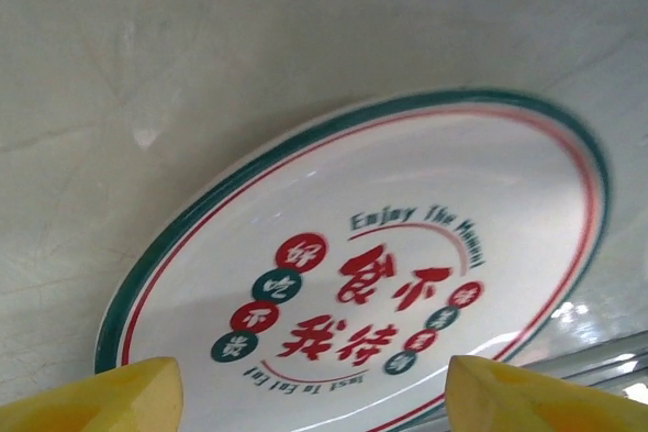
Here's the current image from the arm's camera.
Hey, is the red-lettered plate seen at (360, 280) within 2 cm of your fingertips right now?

no

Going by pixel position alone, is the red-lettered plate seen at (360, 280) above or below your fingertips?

above

